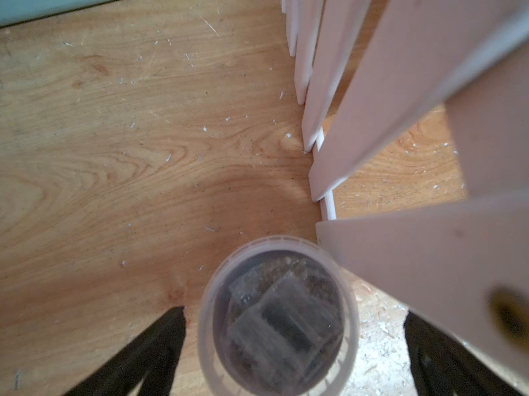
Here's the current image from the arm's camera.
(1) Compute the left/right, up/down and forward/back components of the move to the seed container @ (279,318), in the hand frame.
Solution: 0.2 in left / 0.1 in down / 0.0 in forward.
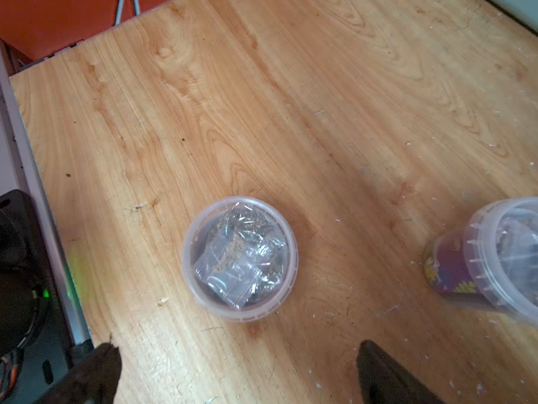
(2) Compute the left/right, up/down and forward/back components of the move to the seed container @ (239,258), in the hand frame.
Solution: 0.0 in right / 0.1 in up / 2.2 in forward.
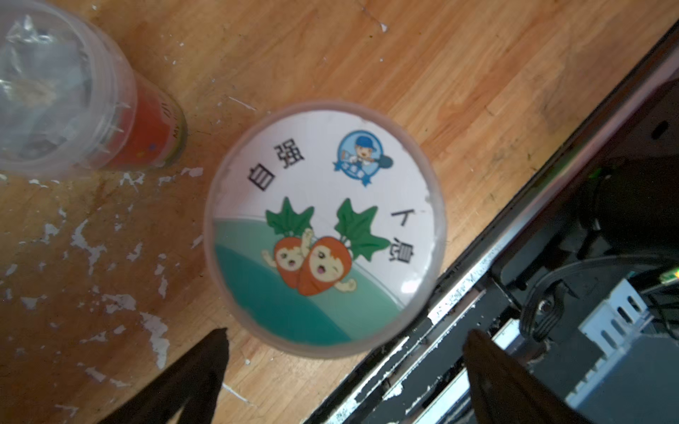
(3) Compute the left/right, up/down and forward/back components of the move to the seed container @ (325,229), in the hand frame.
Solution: 0.2 in left / 1.8 in up / 0.2 in forward.
